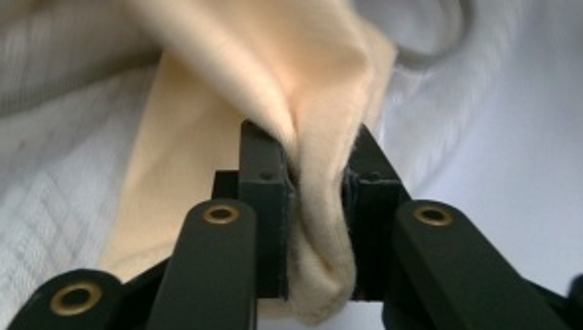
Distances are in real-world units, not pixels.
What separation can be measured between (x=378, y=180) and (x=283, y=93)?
3.0 centimetres

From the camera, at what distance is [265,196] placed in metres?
0.079

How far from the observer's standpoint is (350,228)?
0.085 metres

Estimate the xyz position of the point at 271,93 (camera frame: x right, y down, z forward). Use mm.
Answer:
(-5, -16, 95)

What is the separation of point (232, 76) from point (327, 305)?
0.173 feet

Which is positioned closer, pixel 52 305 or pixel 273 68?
pixel 52 305

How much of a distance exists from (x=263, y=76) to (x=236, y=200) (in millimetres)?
34

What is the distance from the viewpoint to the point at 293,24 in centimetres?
9.7

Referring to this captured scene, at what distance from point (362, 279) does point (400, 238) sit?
0.73 inches

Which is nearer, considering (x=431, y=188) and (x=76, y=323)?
(x=76, y=323)

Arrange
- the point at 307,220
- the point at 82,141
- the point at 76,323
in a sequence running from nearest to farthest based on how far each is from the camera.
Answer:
the point at 76,323 < the point at 307,220 < the point at 82,141

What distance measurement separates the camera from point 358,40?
0.097m

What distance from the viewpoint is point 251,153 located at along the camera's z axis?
0.088m

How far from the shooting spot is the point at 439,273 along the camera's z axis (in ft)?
0.206

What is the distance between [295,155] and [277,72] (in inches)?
0.87

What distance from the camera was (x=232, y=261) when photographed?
2.50 inches

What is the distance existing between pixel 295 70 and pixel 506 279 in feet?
0.198

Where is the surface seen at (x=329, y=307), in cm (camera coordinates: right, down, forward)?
(0.7, 2.8, 8.6)

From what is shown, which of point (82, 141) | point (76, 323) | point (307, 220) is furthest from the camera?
point (82, 141)

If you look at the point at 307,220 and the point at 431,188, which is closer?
the point at 307,220

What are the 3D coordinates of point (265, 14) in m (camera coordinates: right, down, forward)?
(-0.006, -0.035, 0.098)

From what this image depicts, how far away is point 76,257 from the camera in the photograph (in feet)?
0.481

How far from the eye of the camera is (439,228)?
72 millimetres
